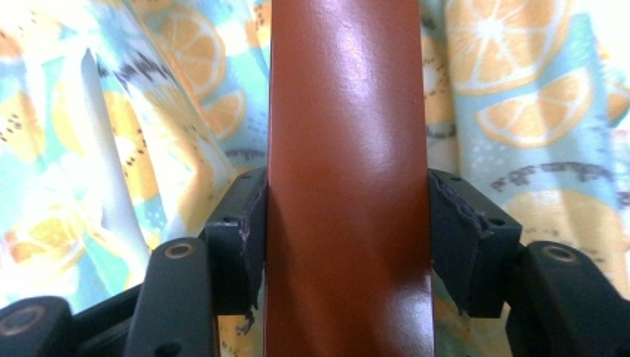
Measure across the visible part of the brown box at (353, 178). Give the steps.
Real size ≈ 4.5 cm
Edge pixels: (269, 178), (427, 178)
Apparent size = 427 - 269 = 158 px
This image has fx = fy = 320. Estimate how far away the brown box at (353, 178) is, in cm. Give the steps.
Distance from the camera = focal length · real size / apparent size = 320 · 4.5 / 158 = 9.1 cm
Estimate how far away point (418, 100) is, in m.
0.095
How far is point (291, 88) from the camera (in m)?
0.095
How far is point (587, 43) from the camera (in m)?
0.099
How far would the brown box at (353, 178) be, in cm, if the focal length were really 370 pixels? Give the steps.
Distance from the camera = focal length · real size / apparent size = 370 · 4.5 / 158 = 10.5 cm
